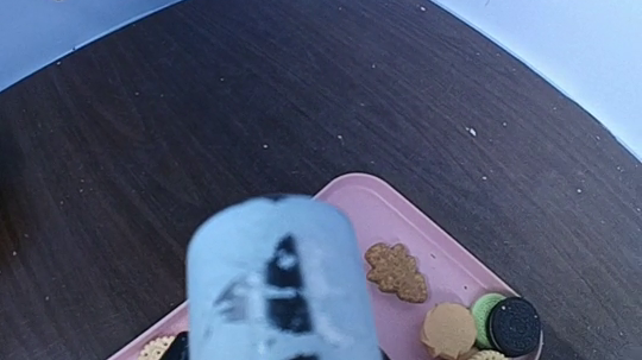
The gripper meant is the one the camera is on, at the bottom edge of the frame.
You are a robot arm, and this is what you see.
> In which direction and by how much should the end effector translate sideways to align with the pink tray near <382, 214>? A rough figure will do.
Right: 9 cm.
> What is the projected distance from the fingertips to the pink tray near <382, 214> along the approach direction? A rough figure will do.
About 20 cm.
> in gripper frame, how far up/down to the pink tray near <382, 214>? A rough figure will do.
Down: 10 cm.
